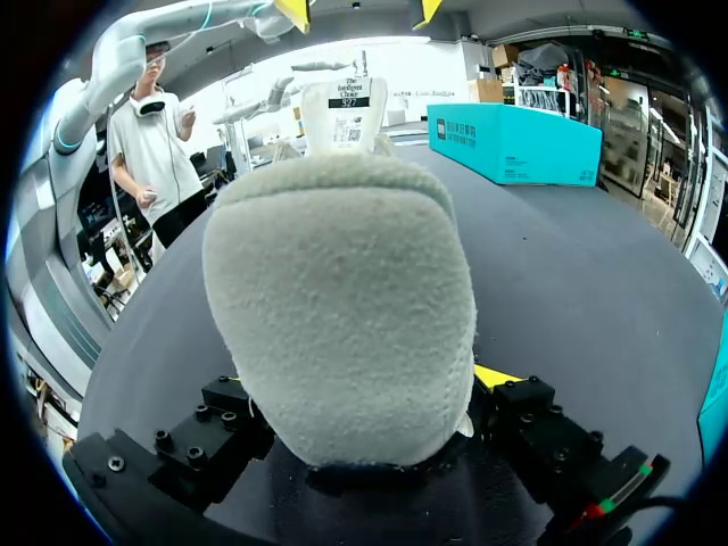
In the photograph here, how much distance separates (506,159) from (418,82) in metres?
3.927

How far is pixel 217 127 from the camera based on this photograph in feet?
4.295

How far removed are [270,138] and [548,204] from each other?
426.1 centimetres

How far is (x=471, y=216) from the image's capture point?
262 millimetres

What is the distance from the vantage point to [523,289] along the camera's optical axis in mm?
164

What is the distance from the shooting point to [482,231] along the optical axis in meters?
0.236

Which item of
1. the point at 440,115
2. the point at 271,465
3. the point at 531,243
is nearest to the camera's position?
the point at 271,465

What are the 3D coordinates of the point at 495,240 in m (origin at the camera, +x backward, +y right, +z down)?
(-0.219, 0.116, -0.040)

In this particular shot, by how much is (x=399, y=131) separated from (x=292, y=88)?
124.9 centimetres

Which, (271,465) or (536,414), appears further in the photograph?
(271,465)

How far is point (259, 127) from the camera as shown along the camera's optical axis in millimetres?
3056

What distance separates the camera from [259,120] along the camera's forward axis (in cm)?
295.2

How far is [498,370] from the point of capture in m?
0.120

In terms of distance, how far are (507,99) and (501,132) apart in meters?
4.411

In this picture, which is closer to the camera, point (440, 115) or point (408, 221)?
point (408, 221)

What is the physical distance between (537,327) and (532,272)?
0.061 metres

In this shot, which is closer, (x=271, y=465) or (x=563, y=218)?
(x=271, y=465)

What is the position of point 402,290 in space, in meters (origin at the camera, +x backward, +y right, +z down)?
(-0.048, 0.005, 0.002)

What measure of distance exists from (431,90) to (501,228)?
408.8 centimetres

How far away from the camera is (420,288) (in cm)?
4.9

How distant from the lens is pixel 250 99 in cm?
117.6

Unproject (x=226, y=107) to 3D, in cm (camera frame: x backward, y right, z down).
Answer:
(-114.8, -113.6, -128.4)

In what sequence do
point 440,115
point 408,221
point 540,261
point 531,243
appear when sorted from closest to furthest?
point 408,221 → point 540,261 → point 531,243 → point 440,115
